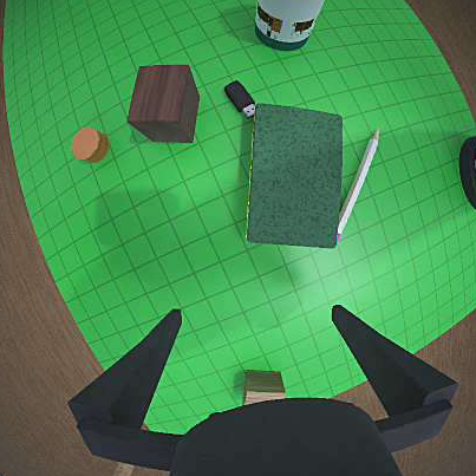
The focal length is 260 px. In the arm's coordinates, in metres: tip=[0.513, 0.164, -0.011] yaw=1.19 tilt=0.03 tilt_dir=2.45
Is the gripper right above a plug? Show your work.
Plug: at (240, 98)
Spot straight below the gripper: (254, 294)
Offset right in the image: about -0.007 m
Offset up in the image: about 0.161 m
Image right, in the arm's axes = (cos(yaw), sin(yaw)) = (cos(1.19), sin(1.19)) = (0.372, 0.928)
Image up, in the arm's axes = (-sin(yaw), cos(yaw)) = (-0.928, 0.372)
Move = offset right * image right + offset up * image up = -0.007 * (0.372, 0.928) + 0.161 * (-0.928, 0.372) = (-0.152, 0.053) m
New position = tip + move = (0.513, 0.164) + (-0.152, 0.053) = (0.361, 0.217) m
Length of the move = sqrt((-0.152)^2 + 0.053^2) = 0.161 m
Lined up (within 0.02 m)? 0.161 >= 0.02, so no
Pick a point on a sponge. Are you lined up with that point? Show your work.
Sponge: at (294, 177)
Spot straight below the gripper: (254, 294)
Offset right in the image: about 0.028 m
Offset up in the image: about 0.092 m
Image right, in the arm's axes = (cos(yaw), sin(yaw)) = (cos(1.19), sin(1.19)) = (0.372, 0.928)
Image up, in the arm's axes = (-sin(yaw), cos(yaw)) = (-0.928, 0.372)
Move = offset right * image right + offset up * image up = 0.028 * (0.372, 0.928) + 0.092 * (-0.928, 0.372) = (-0.075, 0.060) m
New position = tip + move = (0.513, 0.164) + (-0.075, 0.060) = (0.438, 0.224) m
Length of the move = sqrt((-0.075)^2 + 0.060^2) = 0.096 m
Lined up (within 0.02 m)? 0.096 >= 0.02, so no
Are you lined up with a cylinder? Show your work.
Cylinder: at (90, 144)
Spot straight below the gripper: (254, 294)
Offset right in the image: about -0.131 m
Offset up in the image: about 0.132 m
Image right, in the arm's axes = (cos(yaw), sin(yaw)) = (cos(1.19), sin(1.19)) = (0.372, 0.928)
Image up, in the arm's axes = (-sin(yaw), cos(yaw)) = (-0.928, 0.372)
Move = offset right * image right + offset up * image up = -0.131 * (0.372, 0.928) + 0.132 * (-0.928, 0.372) = (-0.171, -0.072) m
New position = tip + move = (0.513, 0.164) + (-0.171, -0.072) = (0.342, 0.092) m
Length of the move = sqrt((-0.171)^2 + (-0.072)^2) = 0.186 m
Lined up (within 0.02 m)? 0.186 >= 0.02, so no
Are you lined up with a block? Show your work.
Block: at (262, 386)
Spot straight below the gripper: (254, 294)
Offset right in the image: about 0.007 m
Offset up in the image: about -0.079 m
Image right, in the arm's axes = (cos(yaw), sin(yaw)) = (cos(1.19), sin(1.19)) = (0.372, 0.928)
Image up, in the arm's axes = (-sin(yaw), cos(yaw)) = (-0.928, 0.372)
Move = offset right * image right + offset up * image up = 0.007 * (0.372, 0.928) + (-0.079) * (-0.928, 0.372) = (0.076, -0.023) m
New position = tip + move = (0.513, 0.164) + (0.076, -0.023) = (0.589, 0.141) m
Length of the move = sqrt(0.076^2 + (-0.023)^2) = 0.079 m
Lined up (within 0.02 m)? 0.079 >= 0.02, so no
